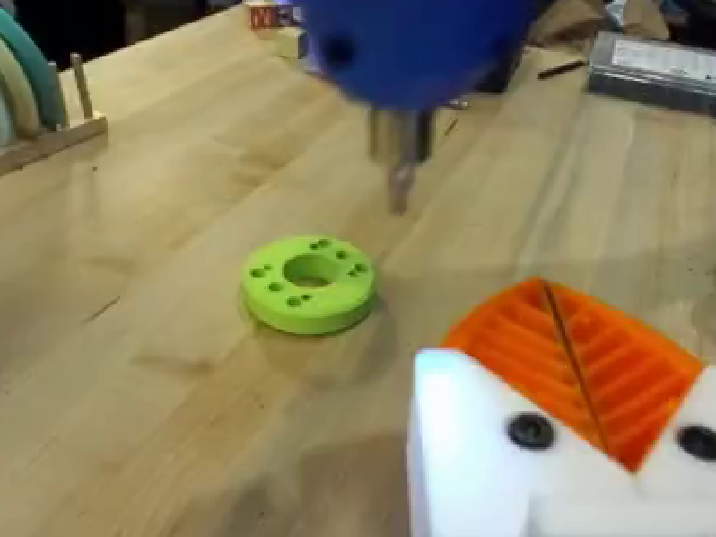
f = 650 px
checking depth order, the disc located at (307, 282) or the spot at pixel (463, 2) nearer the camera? The spot at pixel (463, 2).
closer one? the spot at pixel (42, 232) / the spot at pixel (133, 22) The spot at pixel (42, 232).
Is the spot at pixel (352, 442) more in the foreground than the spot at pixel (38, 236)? Yes.
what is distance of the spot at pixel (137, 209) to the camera 522 mm.
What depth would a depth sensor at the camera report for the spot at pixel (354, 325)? 424 mm.
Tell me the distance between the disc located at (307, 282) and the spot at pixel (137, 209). 166 mm.
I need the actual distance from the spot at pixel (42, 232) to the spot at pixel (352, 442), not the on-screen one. 291 mm.
